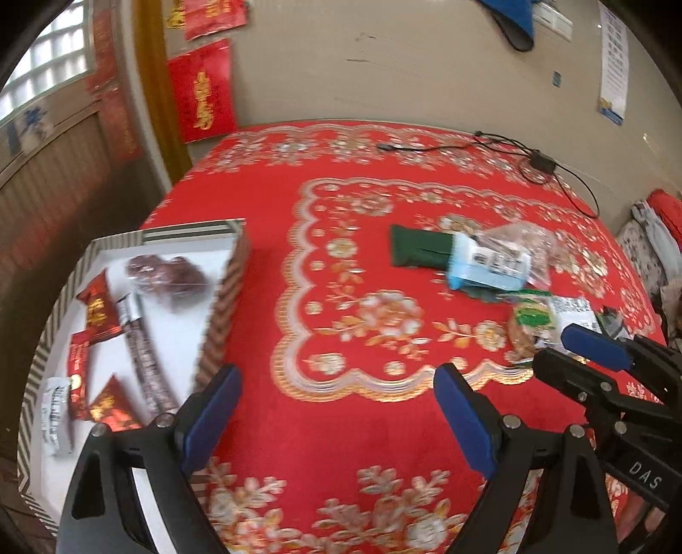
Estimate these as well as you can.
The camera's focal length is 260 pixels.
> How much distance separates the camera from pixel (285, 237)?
The camera is 25.7 centimetres from pixel (285, 237).
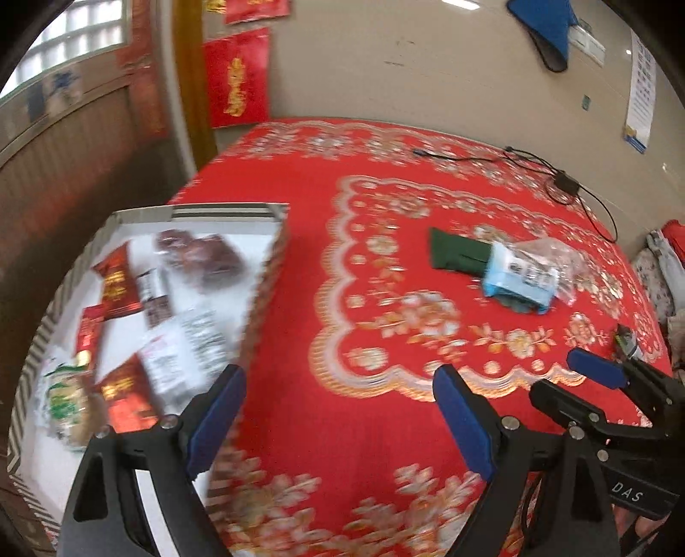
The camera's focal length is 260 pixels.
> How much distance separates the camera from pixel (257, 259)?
The camera is 22.0 centimetres from pixel (257, 259).
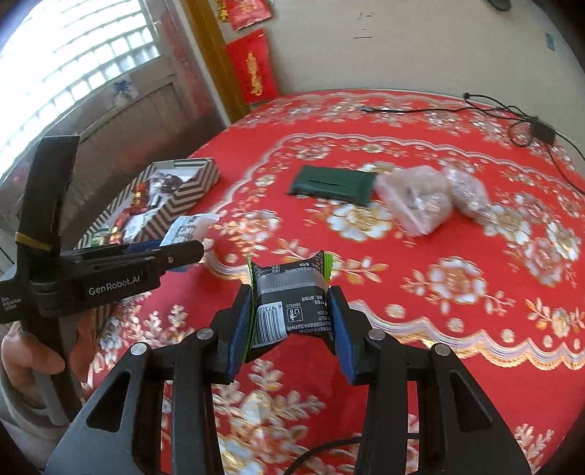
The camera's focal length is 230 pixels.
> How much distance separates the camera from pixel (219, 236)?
The camera is 24.2 centimetres from pixel (219, 236).
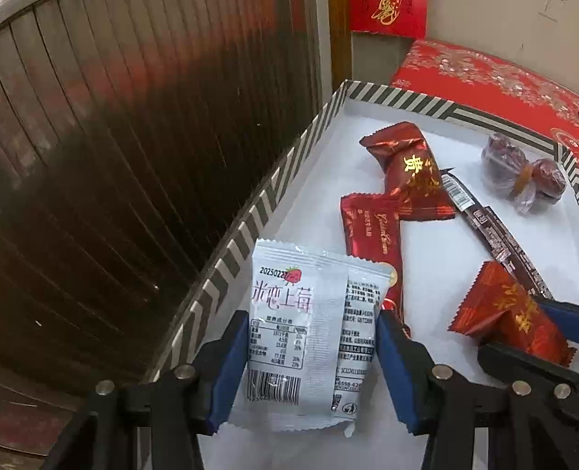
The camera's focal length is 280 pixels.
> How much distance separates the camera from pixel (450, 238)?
The camera is 15.5 centimetres from pixel (450, 238).
